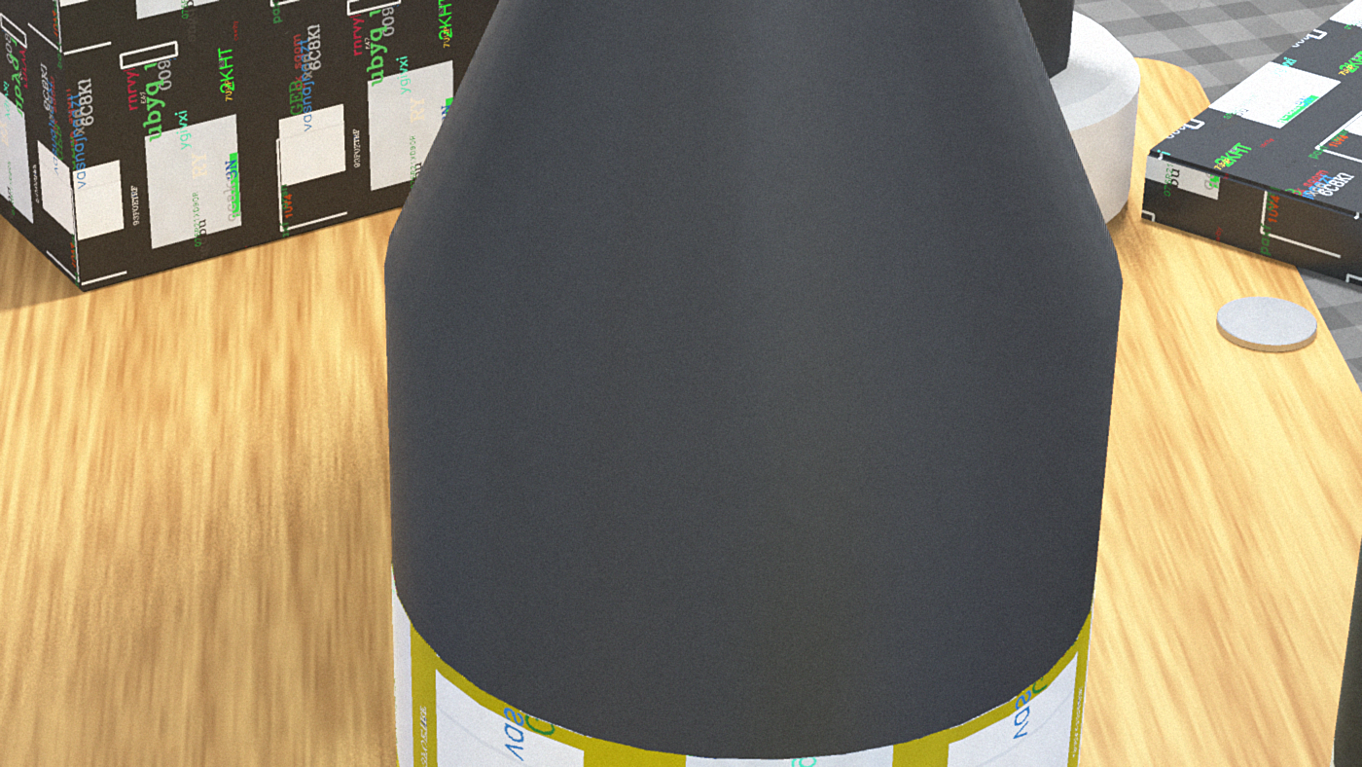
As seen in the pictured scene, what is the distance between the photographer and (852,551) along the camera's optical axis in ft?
1.088

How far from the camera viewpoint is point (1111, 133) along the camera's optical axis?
755 millimetres

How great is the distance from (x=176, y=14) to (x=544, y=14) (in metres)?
0.402

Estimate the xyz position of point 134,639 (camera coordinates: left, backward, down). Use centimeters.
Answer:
(9.9, -62.5, 4.6)

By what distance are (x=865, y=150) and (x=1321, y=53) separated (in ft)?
1.694

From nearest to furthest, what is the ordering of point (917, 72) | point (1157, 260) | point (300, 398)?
point (917, 72) → point (300, 398) → point (1157, 260)

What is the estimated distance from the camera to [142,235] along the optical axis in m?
0.740

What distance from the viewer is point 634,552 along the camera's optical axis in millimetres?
333

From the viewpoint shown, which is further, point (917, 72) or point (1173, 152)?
point (1173, 152)

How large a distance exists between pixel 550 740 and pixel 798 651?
29 millimetres

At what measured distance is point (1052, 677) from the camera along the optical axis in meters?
0.358

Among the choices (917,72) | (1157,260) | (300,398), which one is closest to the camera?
(917,72)

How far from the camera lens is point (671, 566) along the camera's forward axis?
0.332 meters

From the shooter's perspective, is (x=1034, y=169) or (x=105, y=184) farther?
(x=105, y=184)

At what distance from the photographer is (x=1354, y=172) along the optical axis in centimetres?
76.3

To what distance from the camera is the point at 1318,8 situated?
884 millimetres

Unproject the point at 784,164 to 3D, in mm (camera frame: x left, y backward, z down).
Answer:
(-10, -322, -20)

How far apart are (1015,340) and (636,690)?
5.1 cm

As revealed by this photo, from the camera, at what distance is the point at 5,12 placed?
73.2 centimetres

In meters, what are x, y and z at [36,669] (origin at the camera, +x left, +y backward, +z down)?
(0.115, -0.616, 0.051)

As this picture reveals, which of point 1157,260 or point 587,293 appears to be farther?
point 1157,260

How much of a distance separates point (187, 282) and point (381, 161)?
0.177ft

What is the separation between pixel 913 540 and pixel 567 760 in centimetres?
4.3
